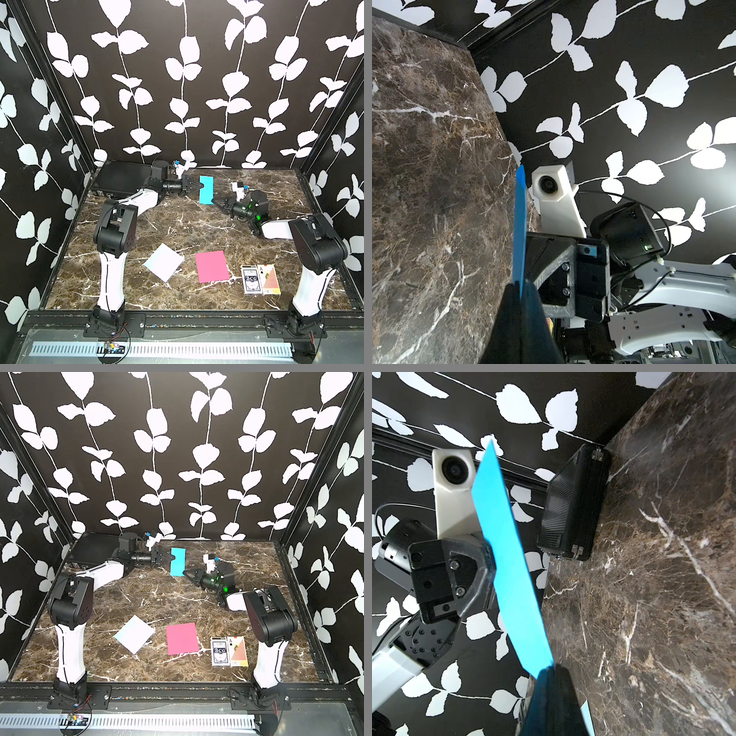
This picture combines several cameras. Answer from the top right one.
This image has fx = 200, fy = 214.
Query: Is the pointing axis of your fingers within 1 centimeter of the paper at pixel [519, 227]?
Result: nope
